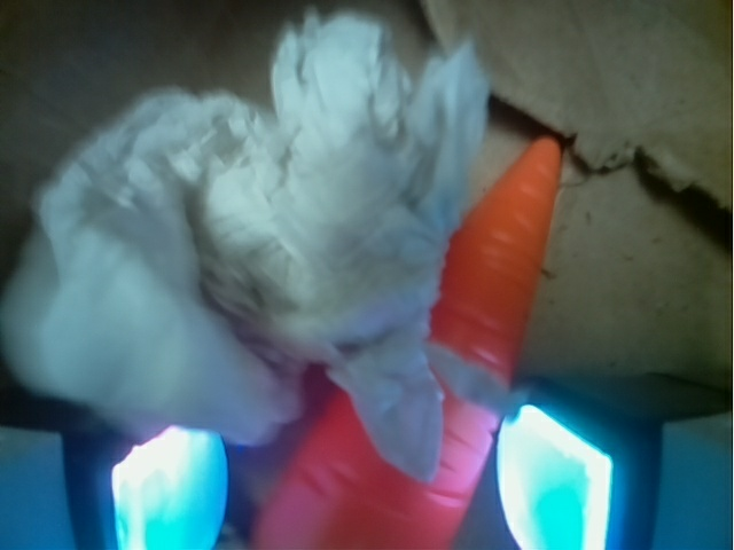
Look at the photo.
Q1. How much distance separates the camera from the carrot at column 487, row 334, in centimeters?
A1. Roughly 6.2 cm.

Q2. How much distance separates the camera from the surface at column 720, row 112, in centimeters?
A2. Roughly 7.9 cm.

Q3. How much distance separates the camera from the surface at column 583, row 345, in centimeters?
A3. Roughly 7.8 cm.

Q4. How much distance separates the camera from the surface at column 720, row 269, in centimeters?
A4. Roughly 7.8 cm.

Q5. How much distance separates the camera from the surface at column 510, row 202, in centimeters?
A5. Roughly 7.0 cm.

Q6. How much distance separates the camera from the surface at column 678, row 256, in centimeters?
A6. Roughly 7.9 cm.

